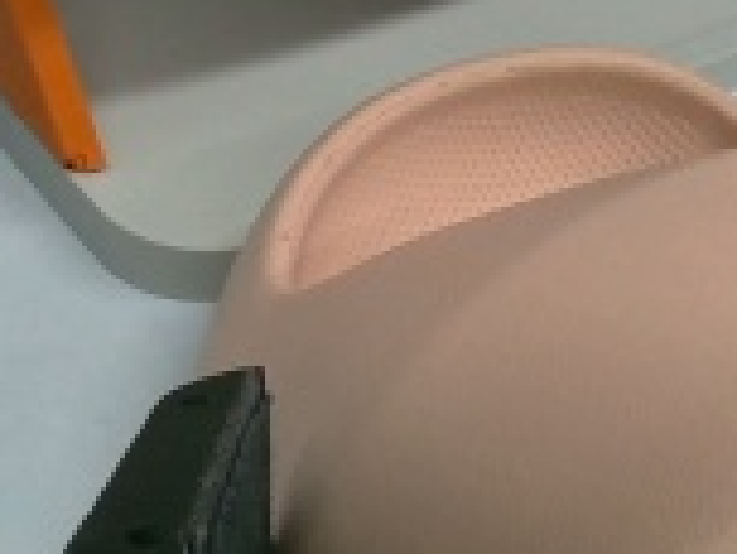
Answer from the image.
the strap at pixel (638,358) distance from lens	3.1in
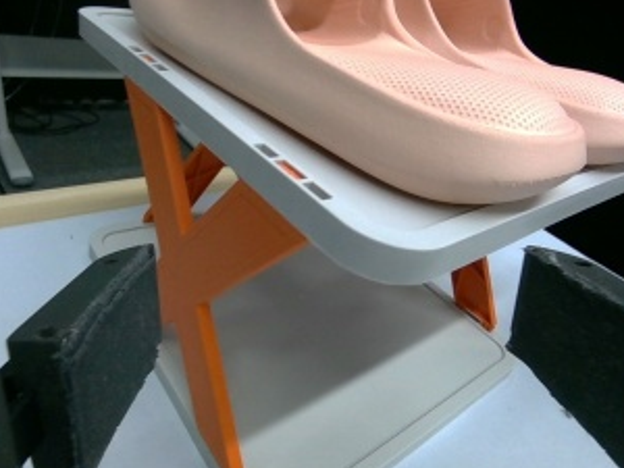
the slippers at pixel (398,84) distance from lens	5.7in
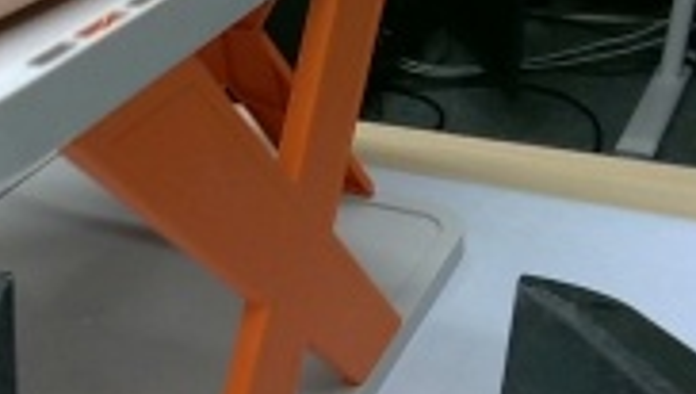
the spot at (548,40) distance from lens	88.1in
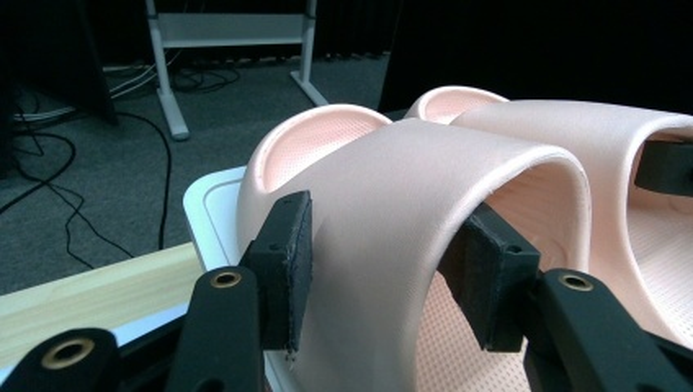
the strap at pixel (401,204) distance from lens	3.2in
